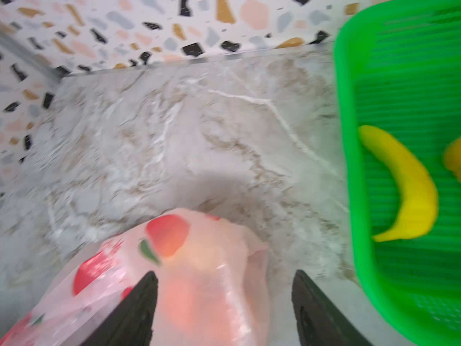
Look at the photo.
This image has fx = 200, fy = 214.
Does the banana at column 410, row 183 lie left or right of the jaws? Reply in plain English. Aligning the TCP with the banana at column 410, row 183 requires a shift to the right.
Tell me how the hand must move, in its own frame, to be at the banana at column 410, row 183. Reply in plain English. The TCP reaches the banana at column 410, row 183 after a tool-frame translation of 0.233 metres right, 0.038 metres down and 0.147 metres forward.
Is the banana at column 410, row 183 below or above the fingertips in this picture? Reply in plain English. The banana at column 410, row 183 appears above the fingertips in the picture.
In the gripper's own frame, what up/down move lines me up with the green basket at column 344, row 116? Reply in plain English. The up/down move of the end effector in its own frame that lines it up with the green basket at column 344, row 116 is 0.034 metres up.
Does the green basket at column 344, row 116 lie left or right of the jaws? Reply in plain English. Aligning the TCP with the green basket at column 344, row 116 requires a shift to the right.
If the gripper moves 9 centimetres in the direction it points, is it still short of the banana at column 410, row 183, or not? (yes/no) yes
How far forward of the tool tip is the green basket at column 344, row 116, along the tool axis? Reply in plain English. The axial distance from the jaws to the green basket at column 344, row 116 is 0.173 metres.
